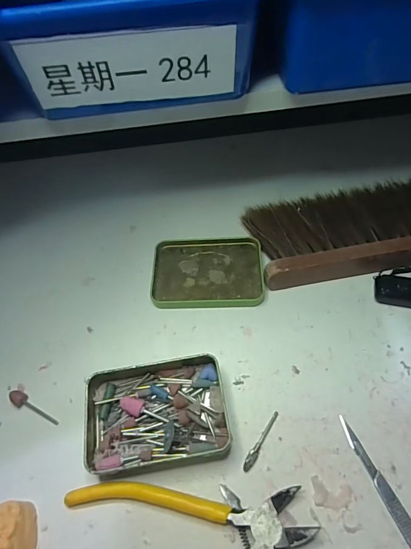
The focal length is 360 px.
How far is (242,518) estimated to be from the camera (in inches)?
8.30

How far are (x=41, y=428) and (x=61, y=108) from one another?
0.724ft

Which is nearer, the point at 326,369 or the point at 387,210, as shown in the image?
the point at 326,369

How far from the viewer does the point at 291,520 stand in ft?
0.721

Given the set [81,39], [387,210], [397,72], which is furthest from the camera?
[387,210]

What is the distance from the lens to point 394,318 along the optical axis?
290 millimetres

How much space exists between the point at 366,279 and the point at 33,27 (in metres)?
0.291

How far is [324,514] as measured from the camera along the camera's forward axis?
0.725 feet

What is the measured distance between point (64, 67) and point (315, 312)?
24.7cm

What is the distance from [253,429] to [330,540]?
2.94 inches

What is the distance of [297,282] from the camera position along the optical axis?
0.976 ft

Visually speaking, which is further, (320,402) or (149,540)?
(320,402)

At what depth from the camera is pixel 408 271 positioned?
30.6 cm

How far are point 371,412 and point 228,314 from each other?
0.127 metres

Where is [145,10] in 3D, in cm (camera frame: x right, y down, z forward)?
(-2.9, -12.9, 17.4)

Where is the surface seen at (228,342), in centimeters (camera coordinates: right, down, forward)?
(1.8, 5.5, 28.8)

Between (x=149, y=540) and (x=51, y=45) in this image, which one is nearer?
(x=51, y=45)

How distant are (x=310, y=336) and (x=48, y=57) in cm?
25.6

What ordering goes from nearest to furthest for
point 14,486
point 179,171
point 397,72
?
point 397,72 < point 14,486 < point 179,171

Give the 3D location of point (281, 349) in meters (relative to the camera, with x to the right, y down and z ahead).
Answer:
(0.060, 0.059, 0.282)

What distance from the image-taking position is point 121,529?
22.3 cm

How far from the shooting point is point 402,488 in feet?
0.740

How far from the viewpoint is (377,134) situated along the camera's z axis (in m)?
0.434
